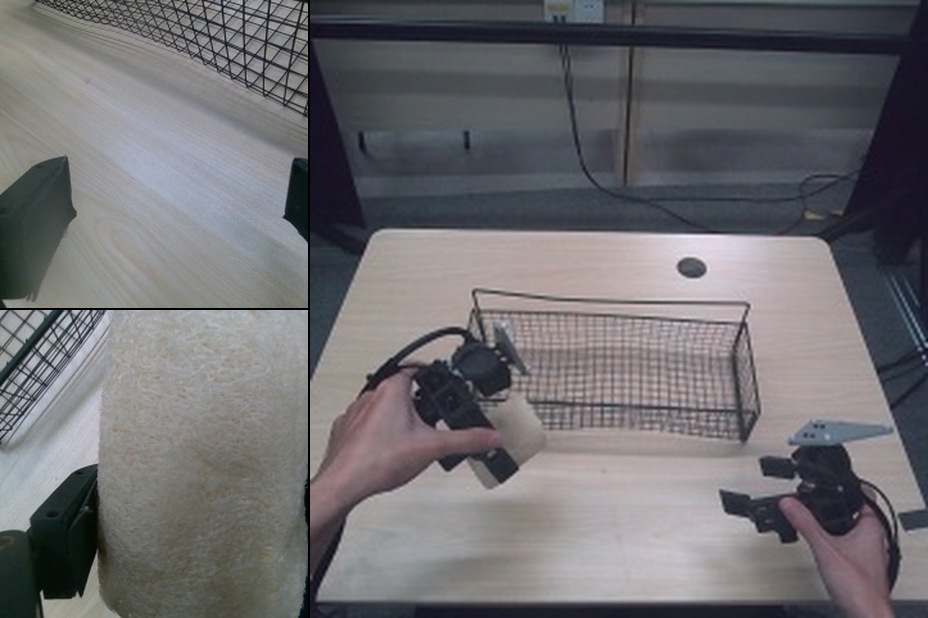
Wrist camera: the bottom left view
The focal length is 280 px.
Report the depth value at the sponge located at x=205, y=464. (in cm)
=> 6.2
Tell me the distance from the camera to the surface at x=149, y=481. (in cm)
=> 6.5
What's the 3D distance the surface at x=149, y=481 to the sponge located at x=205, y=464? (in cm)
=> 1.3
